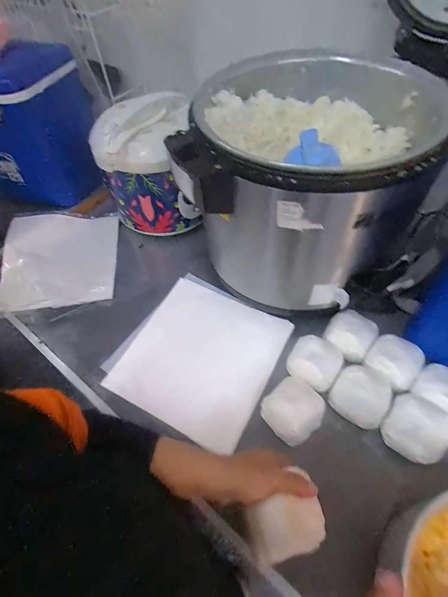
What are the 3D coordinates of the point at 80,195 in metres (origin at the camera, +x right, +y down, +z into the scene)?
(-0.355, -0.256, 0.740)

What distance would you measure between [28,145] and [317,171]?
0.633 m

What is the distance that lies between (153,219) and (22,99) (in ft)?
1.084

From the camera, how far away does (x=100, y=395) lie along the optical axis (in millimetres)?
524

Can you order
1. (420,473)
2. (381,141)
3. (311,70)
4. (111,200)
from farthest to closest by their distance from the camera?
(111,200) → (311,70) → (381,141) → (420,473)

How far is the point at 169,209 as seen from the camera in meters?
0.669

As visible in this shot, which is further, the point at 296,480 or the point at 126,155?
the point at 126,155

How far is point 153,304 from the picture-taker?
626 mm

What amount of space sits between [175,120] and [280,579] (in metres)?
0.806

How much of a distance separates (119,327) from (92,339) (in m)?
0.056

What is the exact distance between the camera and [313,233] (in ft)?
1.678

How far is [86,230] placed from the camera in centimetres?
74.9

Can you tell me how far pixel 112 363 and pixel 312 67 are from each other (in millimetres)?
662

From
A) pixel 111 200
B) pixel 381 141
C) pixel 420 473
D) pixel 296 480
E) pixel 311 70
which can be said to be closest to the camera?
pixel 296 480

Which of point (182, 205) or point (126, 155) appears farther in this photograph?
point (182, 205)

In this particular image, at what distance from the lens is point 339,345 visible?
0.514 meters

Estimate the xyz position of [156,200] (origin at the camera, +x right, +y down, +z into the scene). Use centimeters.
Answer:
(-14.5, -21.3, 64.4)

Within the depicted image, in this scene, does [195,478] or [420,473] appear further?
[420,473]

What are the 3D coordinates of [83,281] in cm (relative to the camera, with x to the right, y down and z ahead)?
(-31.1, -3.6, 65.8)

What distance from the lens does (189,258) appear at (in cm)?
70.1

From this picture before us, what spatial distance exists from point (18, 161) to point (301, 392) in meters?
0.764

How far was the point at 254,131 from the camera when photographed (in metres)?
0.525

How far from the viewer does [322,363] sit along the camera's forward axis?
1.573 feet
